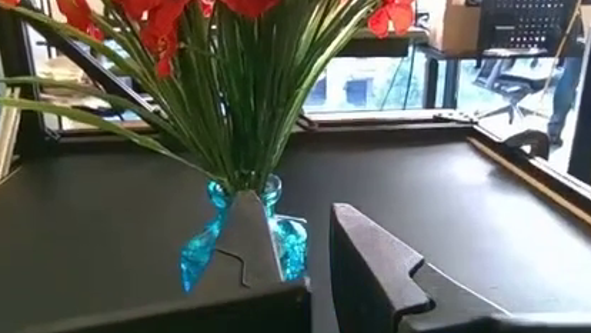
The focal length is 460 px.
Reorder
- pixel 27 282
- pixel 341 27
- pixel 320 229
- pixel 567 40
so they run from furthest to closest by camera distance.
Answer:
pixel 567 40
pixel 320 229
pixel 27 282
pixel 341 27

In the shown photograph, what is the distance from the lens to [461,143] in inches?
30.22

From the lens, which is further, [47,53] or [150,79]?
[47,53]

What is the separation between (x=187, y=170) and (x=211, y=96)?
422 millimetres

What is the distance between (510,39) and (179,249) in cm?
246.4

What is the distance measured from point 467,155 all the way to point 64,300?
57.6cm

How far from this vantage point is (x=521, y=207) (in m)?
0.542

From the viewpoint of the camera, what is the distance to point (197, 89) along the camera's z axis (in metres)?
0.242

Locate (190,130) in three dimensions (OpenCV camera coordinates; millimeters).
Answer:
(-58, -20, 257)

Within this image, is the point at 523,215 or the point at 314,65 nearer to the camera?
the point at 314,65

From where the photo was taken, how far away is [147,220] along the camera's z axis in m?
0.512

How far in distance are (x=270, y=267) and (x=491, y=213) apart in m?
0.509

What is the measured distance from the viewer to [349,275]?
3.39 inches

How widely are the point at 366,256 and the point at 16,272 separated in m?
0.439

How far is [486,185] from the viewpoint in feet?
1.987

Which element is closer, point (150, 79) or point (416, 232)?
point (150, 79)

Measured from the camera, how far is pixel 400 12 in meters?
0.241

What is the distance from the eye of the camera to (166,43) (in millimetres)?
215

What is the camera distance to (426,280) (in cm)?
7.0

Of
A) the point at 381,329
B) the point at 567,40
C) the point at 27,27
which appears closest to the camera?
the point at 381,329

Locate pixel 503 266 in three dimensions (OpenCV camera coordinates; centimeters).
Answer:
(19.0, 9.1, 43.0)

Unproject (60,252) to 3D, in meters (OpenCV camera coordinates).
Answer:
(-0.229, 0.083, 0.452)
